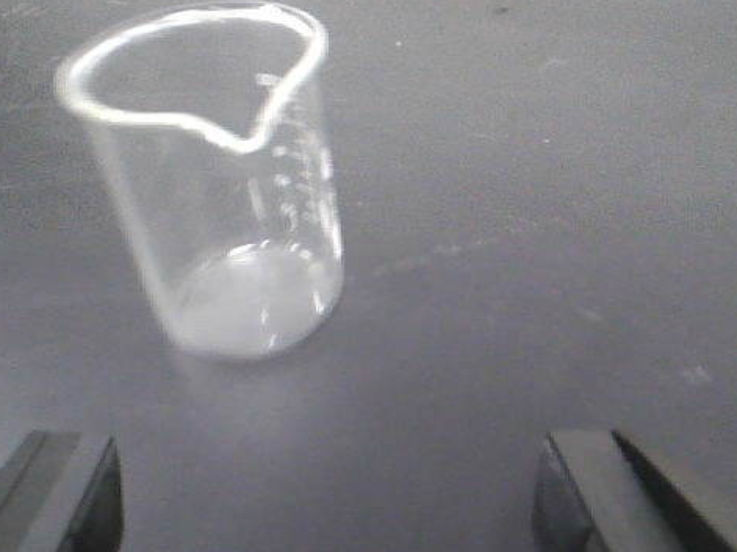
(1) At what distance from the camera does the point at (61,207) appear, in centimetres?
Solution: about 26.8 cm
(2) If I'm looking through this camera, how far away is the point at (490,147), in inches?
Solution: about 10.7 in
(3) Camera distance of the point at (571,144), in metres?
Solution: about 0.267 m
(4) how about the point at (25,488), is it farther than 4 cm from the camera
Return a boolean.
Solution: true
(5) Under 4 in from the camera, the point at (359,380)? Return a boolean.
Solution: false
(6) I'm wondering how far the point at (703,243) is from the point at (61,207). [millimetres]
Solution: about 207 mm
